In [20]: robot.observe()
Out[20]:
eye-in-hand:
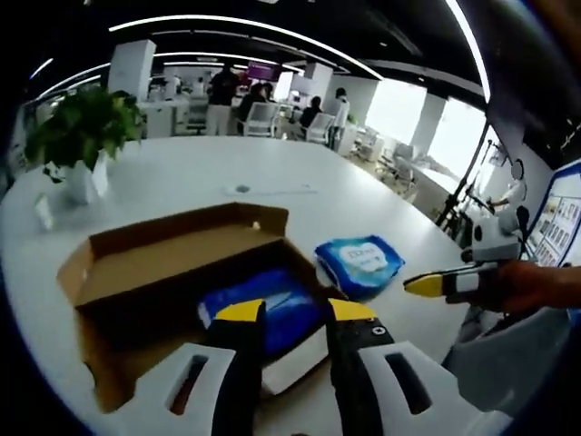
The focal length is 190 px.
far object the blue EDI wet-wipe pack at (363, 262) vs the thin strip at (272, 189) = The thin strip
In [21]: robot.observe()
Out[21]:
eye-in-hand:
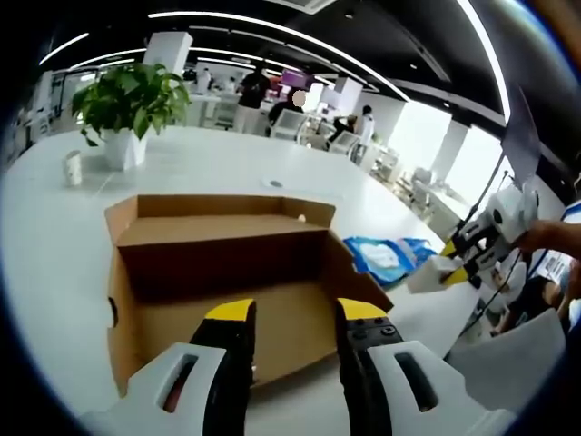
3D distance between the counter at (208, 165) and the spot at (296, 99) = 8.5 ft
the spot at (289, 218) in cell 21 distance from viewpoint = 1.2 ft
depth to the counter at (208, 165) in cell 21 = 1.7 ft
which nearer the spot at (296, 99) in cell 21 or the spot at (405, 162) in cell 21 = The spot at (296, 99) in cell 21
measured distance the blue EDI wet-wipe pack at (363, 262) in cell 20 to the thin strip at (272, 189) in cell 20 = 1.1 ft
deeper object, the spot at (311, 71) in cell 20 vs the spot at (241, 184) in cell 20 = The spot at (311, 71) in cell 20
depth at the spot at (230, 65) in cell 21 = 14.1 ft
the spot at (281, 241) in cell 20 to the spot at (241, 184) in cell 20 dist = 1.1 ft
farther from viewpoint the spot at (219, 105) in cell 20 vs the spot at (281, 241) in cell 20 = The spot at (219, 105) in cell 20
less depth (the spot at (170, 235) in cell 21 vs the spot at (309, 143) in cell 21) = The spot at (170, 235) in cell 21
